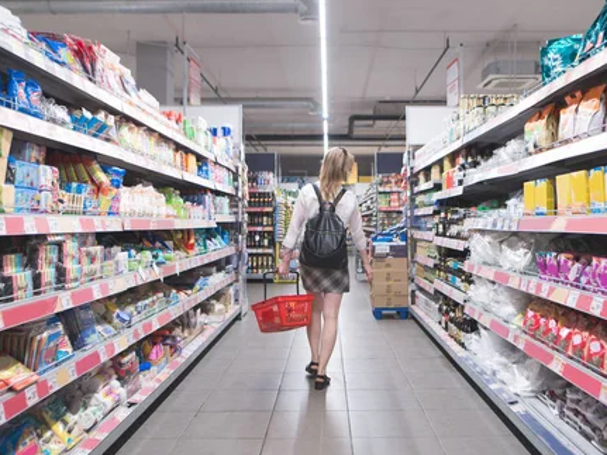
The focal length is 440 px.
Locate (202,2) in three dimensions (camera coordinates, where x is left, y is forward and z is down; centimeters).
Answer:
(139, 605, -311)

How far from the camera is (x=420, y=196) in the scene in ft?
18.6

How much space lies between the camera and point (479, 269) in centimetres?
309

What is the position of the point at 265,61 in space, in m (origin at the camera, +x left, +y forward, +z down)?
(0.78, 9.13, -3.49)

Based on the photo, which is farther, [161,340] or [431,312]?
[431,312]

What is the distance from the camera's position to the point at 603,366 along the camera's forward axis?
182 cm

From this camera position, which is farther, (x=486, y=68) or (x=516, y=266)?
(x=486, y=68)

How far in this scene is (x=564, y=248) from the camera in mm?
2462

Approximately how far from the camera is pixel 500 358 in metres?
2.94

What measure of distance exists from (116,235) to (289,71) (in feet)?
24.0

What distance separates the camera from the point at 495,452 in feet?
7.50

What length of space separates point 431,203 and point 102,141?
3.66 metres

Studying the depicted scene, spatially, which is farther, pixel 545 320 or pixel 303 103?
pixel 303 103

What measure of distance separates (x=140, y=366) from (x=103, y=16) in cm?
633

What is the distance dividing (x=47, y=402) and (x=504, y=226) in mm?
2681

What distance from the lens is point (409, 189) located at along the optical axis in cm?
598

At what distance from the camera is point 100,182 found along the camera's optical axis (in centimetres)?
255

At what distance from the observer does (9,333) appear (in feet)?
6.33

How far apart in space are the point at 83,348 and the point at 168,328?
4.73ft

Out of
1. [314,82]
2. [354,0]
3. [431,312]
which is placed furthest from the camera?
[314,82]

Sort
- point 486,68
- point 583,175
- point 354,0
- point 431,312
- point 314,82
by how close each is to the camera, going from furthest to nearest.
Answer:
point 314,82 → point 486,68 → point 354,0 → point 431,312 → point 583,175

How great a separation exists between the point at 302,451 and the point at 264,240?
755 centimetres

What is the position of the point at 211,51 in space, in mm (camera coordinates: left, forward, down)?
(1786, 8646, -3474)
